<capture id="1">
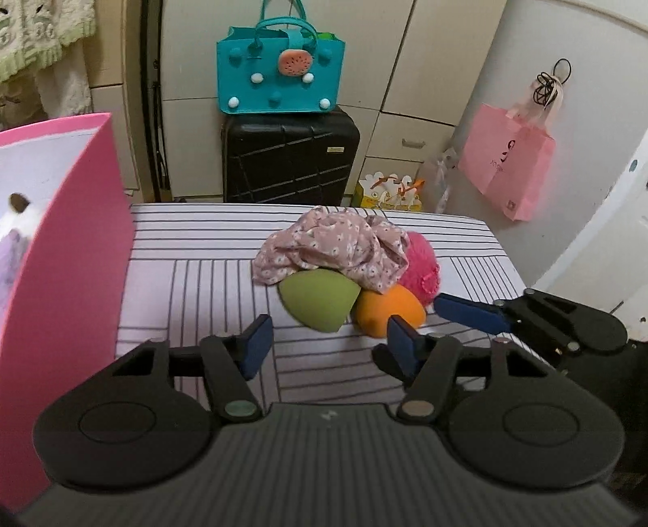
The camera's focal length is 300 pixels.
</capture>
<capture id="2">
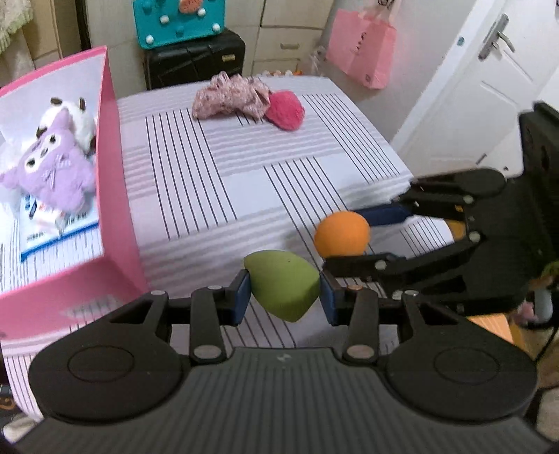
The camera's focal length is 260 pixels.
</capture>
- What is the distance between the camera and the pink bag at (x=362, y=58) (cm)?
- 81 centimetres
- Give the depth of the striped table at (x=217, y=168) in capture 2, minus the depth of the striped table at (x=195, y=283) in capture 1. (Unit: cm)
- 8 centimetres
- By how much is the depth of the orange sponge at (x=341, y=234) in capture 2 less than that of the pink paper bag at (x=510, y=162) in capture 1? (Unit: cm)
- 53 centimetres
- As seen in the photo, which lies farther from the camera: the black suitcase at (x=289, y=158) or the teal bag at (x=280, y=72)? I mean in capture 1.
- the black suitcase
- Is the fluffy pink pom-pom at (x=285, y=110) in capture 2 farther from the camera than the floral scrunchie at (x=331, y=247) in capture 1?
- yes
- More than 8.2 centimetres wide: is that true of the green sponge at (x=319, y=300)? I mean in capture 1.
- no
